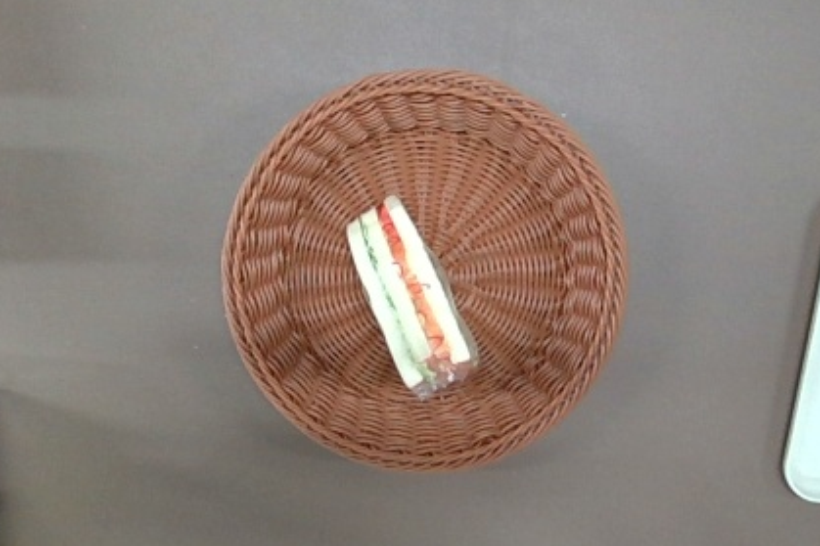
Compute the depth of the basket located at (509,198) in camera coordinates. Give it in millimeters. Estimated at 579 millimeters.
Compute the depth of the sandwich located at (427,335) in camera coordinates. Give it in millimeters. Estimated at 497 millimeters.
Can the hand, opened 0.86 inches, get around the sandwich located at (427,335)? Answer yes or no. No
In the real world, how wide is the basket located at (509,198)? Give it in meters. I'd put it at 0.291 meters.
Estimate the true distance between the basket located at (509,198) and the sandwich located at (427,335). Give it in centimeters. Straight line: 14.7 centimeters.
